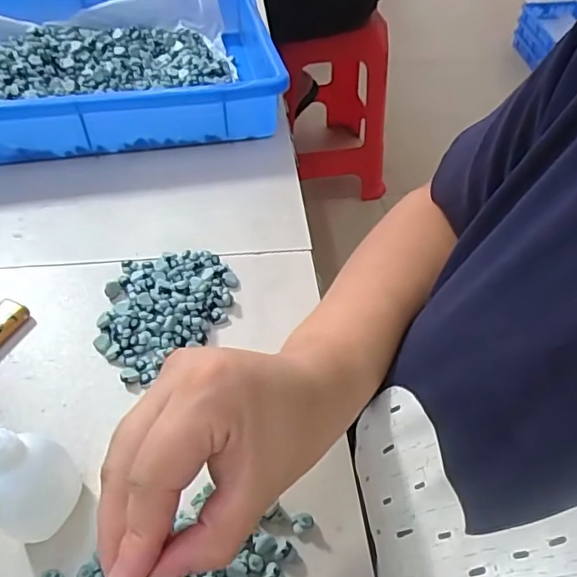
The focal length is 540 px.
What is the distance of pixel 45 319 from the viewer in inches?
15.29

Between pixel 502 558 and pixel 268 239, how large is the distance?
309 millimetres

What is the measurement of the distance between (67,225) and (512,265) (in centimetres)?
35.3

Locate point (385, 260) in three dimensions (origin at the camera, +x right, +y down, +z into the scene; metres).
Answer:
(0.057, -0.016, 0.323)

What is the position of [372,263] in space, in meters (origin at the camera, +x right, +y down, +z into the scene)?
(0.050, -0.014, 0.322)

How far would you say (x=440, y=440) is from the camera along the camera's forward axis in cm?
22.2

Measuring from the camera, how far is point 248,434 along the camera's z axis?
0.199m

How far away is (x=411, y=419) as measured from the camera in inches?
9.37

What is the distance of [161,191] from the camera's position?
0.480 meters

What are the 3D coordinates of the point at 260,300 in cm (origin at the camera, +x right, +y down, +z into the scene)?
(-2.1, 0.9, 40.6)

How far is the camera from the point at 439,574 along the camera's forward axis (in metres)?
0.207

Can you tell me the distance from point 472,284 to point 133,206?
1.037 feet

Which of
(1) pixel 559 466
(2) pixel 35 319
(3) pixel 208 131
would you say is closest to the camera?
(1) pixel 559 466

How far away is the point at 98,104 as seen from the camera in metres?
0.464

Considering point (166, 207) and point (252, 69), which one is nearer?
point (166, 207)

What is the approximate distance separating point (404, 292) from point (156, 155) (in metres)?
0.326

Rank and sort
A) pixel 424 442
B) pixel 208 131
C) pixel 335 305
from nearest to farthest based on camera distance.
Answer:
pixel 424 442 < pixel 335 305 < pixel 208 131

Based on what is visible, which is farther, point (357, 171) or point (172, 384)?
point (357, 171)

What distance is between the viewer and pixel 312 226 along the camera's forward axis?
1731mm

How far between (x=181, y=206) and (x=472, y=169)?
9.84 inches

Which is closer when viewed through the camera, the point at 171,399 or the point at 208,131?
the point at 171,399

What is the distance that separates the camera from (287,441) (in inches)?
8.50

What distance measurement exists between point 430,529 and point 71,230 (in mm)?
354
